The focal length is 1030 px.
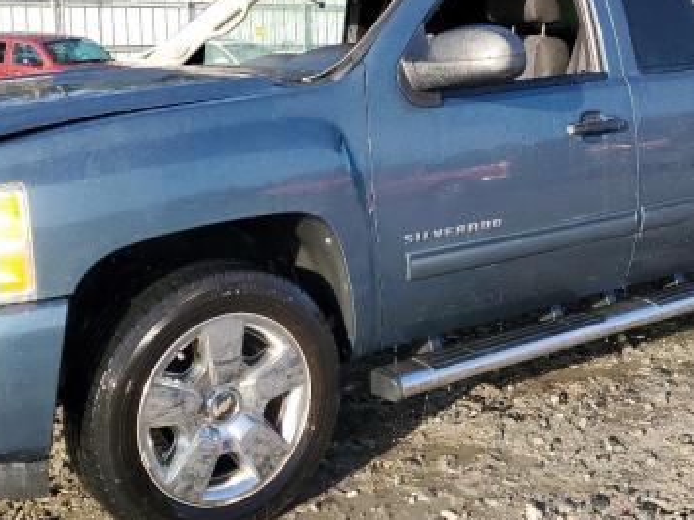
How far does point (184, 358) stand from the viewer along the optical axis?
324cm

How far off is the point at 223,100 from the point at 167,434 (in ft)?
3.49

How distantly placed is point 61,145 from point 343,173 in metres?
0.88

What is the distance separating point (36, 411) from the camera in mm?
2861

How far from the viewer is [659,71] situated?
414 centimetres

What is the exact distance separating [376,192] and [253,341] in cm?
62

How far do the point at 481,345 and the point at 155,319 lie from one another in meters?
1.34

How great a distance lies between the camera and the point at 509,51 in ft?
11.2

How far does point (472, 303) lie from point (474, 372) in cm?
27

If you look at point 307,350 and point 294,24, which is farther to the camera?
point 294,24

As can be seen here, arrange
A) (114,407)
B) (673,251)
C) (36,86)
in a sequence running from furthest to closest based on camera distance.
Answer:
(673,251) → (36,86) → (114,407)

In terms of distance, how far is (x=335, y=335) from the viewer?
3633 millimetres

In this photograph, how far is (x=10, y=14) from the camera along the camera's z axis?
2419 cm

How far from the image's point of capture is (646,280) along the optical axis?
4375 millimetres

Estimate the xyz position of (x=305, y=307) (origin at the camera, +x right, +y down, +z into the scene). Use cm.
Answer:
(-13, 15, 326)

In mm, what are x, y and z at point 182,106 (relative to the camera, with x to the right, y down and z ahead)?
(-497, -465, 3129)

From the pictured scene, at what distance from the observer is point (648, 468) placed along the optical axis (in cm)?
372

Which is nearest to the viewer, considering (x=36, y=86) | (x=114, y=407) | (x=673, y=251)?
(x=114, y=407)

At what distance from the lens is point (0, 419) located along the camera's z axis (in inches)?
111

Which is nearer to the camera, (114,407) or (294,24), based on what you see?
(114,407)

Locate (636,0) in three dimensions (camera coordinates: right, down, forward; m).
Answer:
(1.20, -1.07, 4.19)

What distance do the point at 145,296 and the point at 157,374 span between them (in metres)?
0.23

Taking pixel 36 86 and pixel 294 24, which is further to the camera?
pixel 294 24
